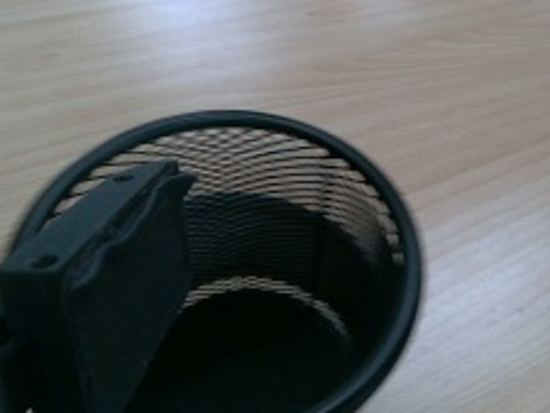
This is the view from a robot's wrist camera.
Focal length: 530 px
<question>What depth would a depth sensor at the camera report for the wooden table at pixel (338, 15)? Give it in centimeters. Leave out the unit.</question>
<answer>35.5</answer>
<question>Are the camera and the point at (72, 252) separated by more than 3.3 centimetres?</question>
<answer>Yes.</answer>
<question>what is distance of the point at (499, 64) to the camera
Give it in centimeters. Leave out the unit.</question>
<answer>32.5</answer>
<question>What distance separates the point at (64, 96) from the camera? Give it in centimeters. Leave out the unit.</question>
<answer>30.2</answer>
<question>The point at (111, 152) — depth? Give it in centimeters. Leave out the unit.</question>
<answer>13.2</answer>
